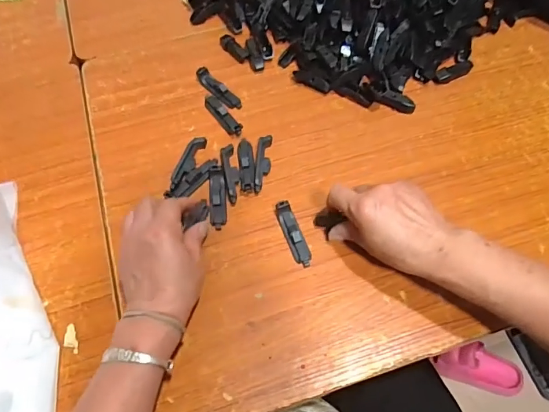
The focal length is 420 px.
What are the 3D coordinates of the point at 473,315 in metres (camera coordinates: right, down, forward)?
(0.201, 0.111, 0.410)

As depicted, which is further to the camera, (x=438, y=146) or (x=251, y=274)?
(x=438, y=146)

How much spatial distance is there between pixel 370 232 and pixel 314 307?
10.2 cm

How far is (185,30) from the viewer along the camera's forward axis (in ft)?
2.032

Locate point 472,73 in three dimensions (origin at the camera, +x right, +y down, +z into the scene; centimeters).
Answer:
(26.4, -17.5, 56.1)

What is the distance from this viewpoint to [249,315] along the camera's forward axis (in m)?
0.419

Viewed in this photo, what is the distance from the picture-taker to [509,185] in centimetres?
47.5

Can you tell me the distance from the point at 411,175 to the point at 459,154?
69 mm

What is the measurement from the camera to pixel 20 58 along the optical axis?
606mm

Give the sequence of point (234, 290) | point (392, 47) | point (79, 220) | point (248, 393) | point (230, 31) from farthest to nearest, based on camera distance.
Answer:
point (230, 31), point (392, 47), point (79, 220), point (234, 290), point (248, 393)

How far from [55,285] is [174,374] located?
161 millimetres

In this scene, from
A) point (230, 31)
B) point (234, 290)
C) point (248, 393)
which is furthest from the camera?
point (230, 31)

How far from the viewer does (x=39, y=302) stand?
1.407ft

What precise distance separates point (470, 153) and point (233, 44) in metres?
0.335

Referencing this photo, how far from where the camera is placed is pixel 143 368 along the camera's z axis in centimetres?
33.7

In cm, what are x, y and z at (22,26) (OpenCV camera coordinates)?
(-35.5, -25.2, 63.4)

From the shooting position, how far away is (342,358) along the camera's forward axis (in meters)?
0.396

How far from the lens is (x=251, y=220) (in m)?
0.471

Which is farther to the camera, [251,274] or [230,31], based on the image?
[230,31]

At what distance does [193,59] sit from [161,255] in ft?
1.060

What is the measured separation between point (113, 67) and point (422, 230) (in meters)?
0.459

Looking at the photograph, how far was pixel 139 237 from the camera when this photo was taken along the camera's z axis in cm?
39.0

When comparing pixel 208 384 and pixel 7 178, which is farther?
pixel 7 178
